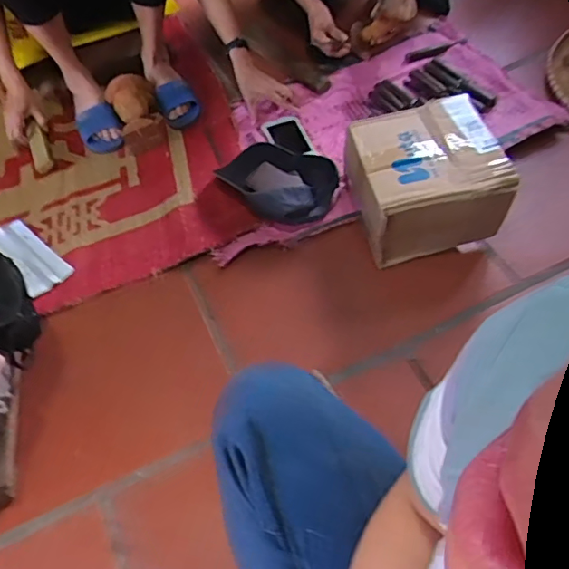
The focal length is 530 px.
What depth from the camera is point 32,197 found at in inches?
45.05

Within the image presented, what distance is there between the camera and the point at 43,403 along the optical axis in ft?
2.75

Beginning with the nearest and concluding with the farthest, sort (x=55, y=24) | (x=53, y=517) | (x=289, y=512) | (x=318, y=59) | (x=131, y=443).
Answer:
(x=289, y=512), (x=53, y=517), (x=131, y=443), (x=55, y=24), (x=318, y=59)

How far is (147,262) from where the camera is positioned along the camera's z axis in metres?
1.01

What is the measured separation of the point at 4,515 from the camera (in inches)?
30.36

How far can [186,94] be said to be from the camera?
3.937 feet

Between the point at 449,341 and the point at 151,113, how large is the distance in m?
0.81

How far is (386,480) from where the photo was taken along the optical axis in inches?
18.61

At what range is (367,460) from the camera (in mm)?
474

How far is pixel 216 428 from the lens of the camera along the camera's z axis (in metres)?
0.46

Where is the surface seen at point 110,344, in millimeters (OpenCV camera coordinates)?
(-295, 102, 898)

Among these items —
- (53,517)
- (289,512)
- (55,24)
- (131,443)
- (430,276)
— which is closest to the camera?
(289,512)

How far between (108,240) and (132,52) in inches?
21.99

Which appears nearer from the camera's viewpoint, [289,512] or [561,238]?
[289,512]

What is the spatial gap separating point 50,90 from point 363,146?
2.857ft

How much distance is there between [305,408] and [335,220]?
0.59 meters

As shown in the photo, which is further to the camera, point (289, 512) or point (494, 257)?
point (494, 257)

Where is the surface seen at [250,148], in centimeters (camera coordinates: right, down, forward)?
(-7.1, -28.4, 110.8)

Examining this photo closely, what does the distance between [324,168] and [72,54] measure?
618 millimetres

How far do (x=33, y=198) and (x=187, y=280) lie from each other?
1.436ft

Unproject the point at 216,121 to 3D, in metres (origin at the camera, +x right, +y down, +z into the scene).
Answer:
(-0.154, -0.367, 1.198)

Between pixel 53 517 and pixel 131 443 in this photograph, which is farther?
pixel 131 443

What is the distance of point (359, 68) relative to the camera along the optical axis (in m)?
1.25
